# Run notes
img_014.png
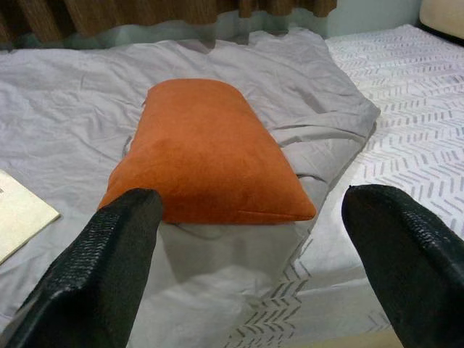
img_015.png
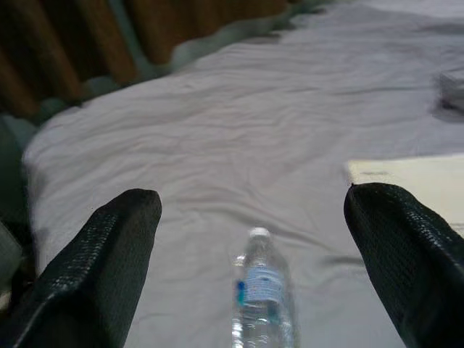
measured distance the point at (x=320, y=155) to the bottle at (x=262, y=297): 0.32 m
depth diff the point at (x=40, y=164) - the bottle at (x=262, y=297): 0.40 m
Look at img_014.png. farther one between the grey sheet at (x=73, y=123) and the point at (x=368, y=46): the point at (x=368, y=46)
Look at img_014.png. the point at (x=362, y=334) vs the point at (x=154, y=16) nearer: the point at (x=362, y=334)
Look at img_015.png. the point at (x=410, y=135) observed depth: 0.55 m
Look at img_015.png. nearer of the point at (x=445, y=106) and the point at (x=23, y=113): the point at (x=445, y=106)
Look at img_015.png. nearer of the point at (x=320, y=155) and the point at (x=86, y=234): the point at (x=86, y=234)
